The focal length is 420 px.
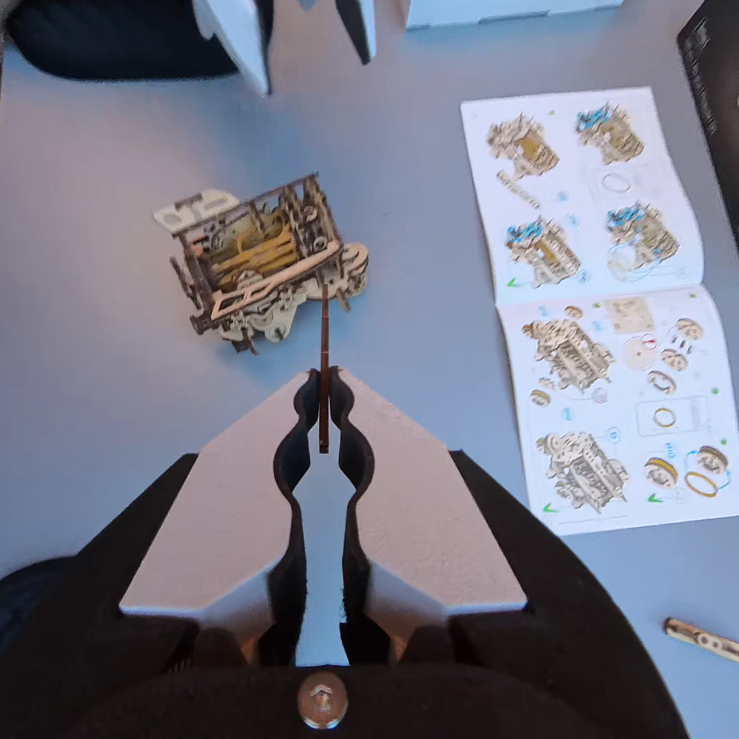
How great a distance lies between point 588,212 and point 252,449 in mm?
311

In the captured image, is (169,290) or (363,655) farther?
(169,290)

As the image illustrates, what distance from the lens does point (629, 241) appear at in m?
0.313

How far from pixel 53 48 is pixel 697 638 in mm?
555

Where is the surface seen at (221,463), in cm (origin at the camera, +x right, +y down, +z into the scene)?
(-3.3, 2.1, 8.8)

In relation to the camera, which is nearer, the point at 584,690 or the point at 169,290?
the point at 584,690

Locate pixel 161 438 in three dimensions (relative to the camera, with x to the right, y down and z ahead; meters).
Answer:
(-0.134, 0.045, 0.252)

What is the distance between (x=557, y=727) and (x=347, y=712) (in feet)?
0.078

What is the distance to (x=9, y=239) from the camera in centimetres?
27.2

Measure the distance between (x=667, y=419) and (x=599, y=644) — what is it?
27.8 centimetres

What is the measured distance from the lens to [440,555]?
71 mm

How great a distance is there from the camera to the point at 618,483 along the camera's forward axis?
10.92 inches

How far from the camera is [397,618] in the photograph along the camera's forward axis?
0.066 metres

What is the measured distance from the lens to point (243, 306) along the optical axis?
21.2cm

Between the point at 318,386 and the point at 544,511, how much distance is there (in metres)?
0.204

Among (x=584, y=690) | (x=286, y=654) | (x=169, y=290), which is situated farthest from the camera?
(x=169, y=290)

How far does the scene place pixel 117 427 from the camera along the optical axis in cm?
25.0

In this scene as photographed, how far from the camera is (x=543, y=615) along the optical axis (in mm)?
63

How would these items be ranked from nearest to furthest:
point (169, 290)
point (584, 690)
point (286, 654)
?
point (584, 690) → point (286, 654) → point (169, 290)

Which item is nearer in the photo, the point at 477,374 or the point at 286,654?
the point at 286,654

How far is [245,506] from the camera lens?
0.078 meters

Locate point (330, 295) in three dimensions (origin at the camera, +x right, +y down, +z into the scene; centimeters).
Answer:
(-2.5, -4.2, 25.1)

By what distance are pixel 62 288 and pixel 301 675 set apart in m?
0.310
